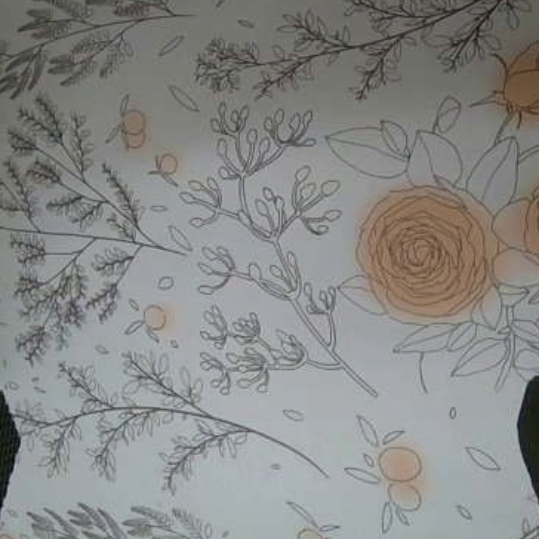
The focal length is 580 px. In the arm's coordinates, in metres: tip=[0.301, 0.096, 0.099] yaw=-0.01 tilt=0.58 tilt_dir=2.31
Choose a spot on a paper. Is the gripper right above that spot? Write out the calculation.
Paper: pixel (256, 153)
Going straight down, the gripper lands at: (385, 303)
Gap right in the image ≈ -0.041 m
Gap up in the image ≈ 0.046 m
Image right, in the arm's axes = (cos(yaw), sin(yaw)) = (cos(-0.01), sin(-0.01)) = (1.000, -0.010)
Image up, in the arm's axes = (-sin(yaw), cos(yaw)) = (0.010, 1.000)
Move = gap right * image right + gap up * image up = -0.041 * (1.000, -0.010) + 0.046 * (0.010, 1.000) = (-0.041, 0.046) m
Goal = tip + move = (0.301, 0.096) + (-0.041, 0.046) = (0.260, 0.142) m
Distance to move = sqrt((-0.041)^2 + 0.046^2) = 0.062 m
Lined up (within 0.02 m)? 0.062 >= 0.02, so no
